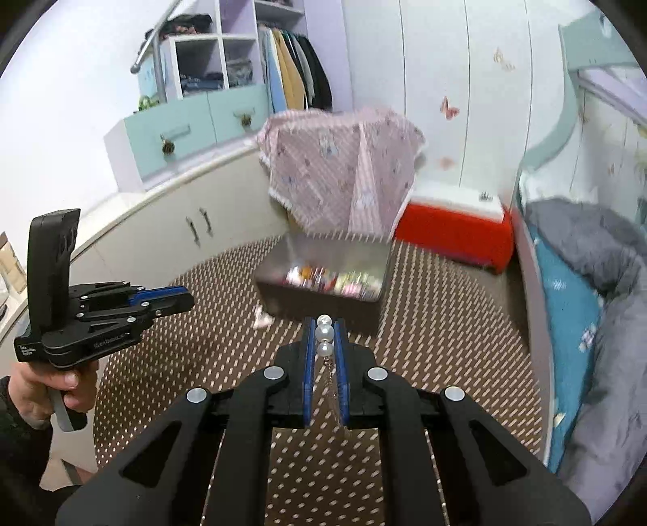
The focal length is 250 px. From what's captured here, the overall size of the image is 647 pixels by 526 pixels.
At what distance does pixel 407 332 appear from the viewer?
0.271 m

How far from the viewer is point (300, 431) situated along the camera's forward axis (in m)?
0.193

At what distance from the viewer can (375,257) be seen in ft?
1.019

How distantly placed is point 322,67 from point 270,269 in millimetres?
1543

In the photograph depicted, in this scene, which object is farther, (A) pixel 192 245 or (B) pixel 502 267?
(B) pixel 502 267

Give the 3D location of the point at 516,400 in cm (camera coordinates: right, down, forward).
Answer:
(20.6, 14.4, 17.4)

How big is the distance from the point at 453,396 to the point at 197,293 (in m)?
0.377

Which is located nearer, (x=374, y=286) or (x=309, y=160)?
(x=374, y=286)

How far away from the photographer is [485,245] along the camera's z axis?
46.45 inches

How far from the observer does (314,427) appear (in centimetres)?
19.6

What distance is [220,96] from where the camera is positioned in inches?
32.21

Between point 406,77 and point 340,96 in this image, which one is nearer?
point 406,77

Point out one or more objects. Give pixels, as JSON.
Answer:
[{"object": "thin chain", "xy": [325, 334]}]

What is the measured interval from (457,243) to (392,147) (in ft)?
2.119

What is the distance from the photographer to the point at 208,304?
1.108 ft

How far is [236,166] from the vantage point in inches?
36.50

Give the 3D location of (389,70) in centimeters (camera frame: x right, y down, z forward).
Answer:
(40.8, -117.2, 114.0)

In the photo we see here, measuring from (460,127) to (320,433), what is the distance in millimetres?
1604
